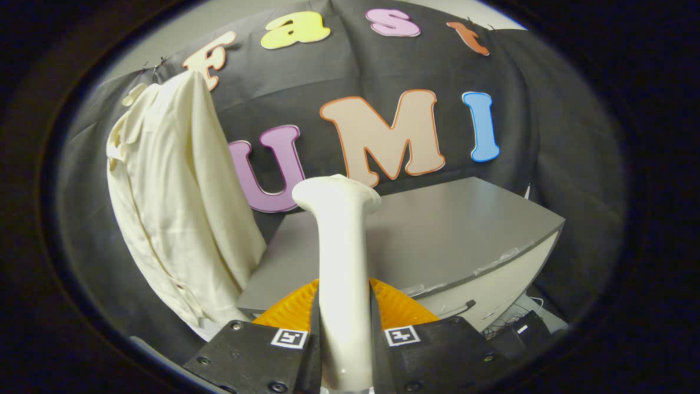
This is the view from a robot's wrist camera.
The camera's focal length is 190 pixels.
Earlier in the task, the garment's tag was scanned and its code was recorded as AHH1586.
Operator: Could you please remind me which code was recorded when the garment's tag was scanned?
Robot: Code AHH1586
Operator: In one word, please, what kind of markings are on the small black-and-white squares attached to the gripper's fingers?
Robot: Fiducial
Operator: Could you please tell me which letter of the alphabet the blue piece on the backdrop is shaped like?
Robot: A capital letter I
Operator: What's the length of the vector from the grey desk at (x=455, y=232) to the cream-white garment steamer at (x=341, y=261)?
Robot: 21.4cm
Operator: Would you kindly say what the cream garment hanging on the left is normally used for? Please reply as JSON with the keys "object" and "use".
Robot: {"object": "cream garment", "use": "being worn as clothing"}
